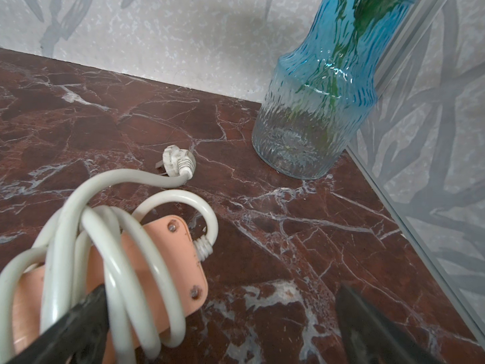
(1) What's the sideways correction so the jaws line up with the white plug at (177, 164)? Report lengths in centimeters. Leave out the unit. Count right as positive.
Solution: -4.5
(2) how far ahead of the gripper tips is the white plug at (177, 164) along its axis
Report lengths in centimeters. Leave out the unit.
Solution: 13.2
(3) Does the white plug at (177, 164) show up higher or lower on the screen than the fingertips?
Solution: higher
